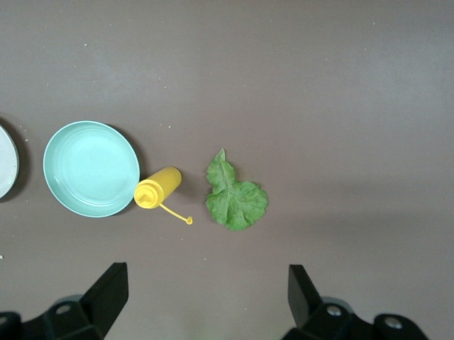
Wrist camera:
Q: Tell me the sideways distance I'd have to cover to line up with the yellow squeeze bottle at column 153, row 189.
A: Left 4.0 in.
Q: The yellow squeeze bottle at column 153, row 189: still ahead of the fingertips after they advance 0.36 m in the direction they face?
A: No.
